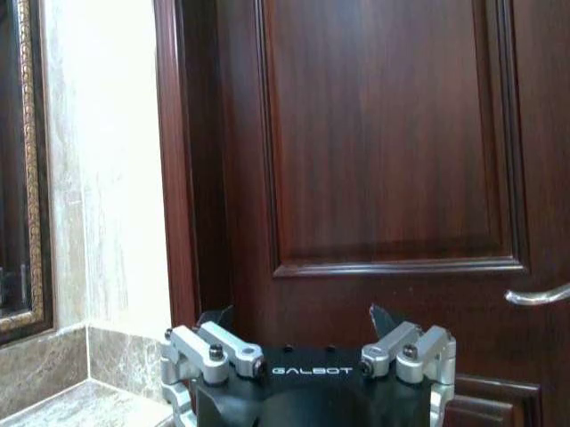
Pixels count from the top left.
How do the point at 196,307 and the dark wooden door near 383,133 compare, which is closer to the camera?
The dark wooden door near 383,133.
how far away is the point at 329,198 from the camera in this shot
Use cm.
55.0 centimeters.
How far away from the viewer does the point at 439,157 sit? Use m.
0.458 meters.
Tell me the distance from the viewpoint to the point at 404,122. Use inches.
19.0 inches.
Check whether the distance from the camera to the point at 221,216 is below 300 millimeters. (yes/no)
No.
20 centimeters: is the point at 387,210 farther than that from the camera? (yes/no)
Yes.
